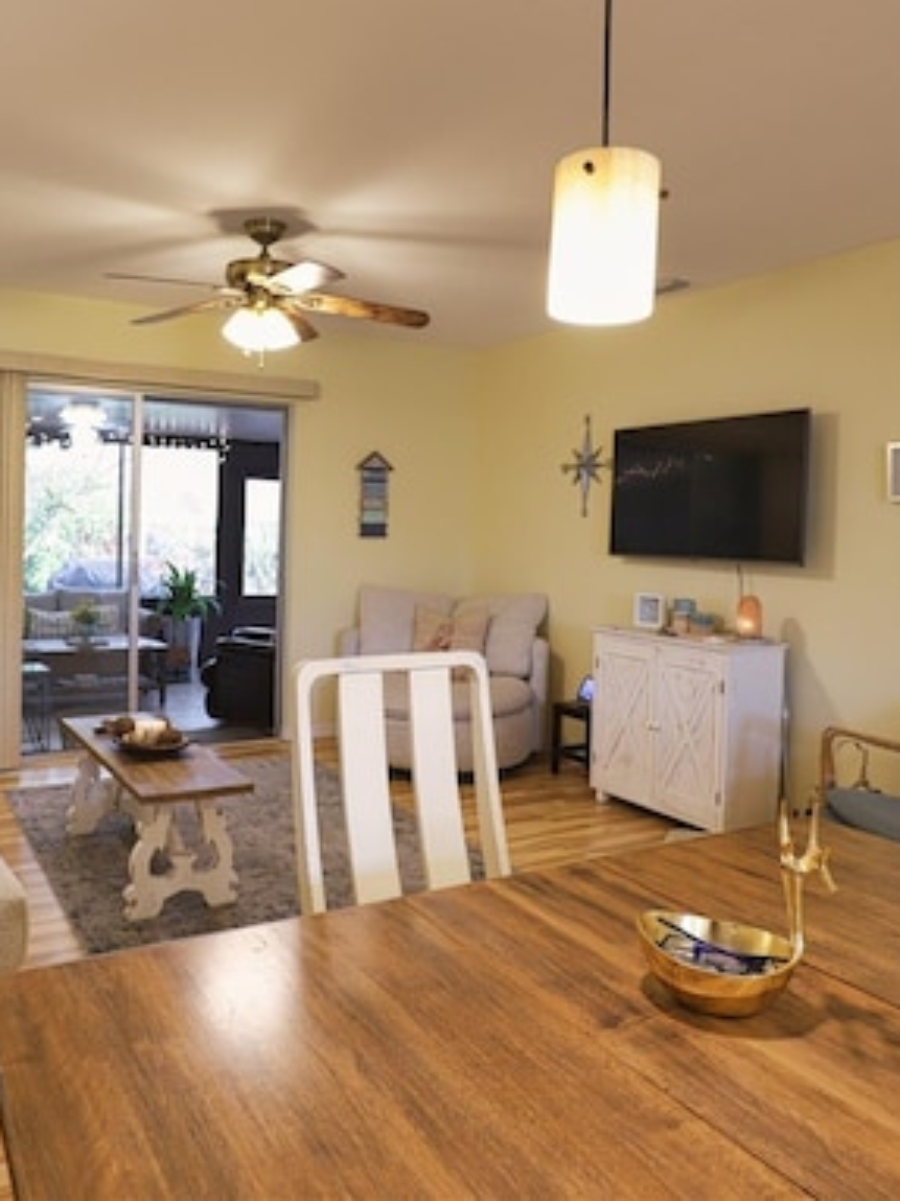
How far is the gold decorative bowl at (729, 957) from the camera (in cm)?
122.0
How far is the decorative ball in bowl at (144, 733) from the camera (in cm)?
355.9
